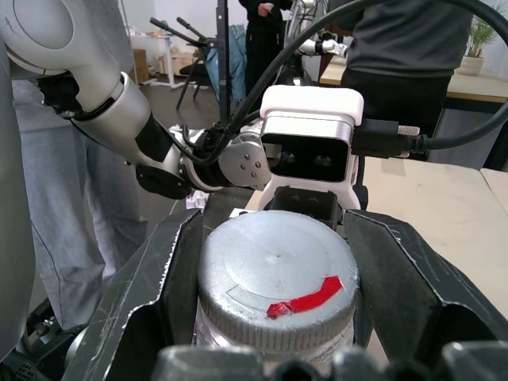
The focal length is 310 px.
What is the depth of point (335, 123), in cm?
13.2
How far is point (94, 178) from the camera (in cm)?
91.2
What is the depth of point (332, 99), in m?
0.14
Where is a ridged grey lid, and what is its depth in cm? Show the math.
Location: (276, 277)
Edges: (198, 276), (357, 295)
Span in pixels = sqrt((357 - 198)^2 + (295 - 276)^2) = 160 px
Actual span: about 4.1 cm
Depth = focal length * actual span / span in pixels = 310 * 4.1 / 160 = 7.9 cm
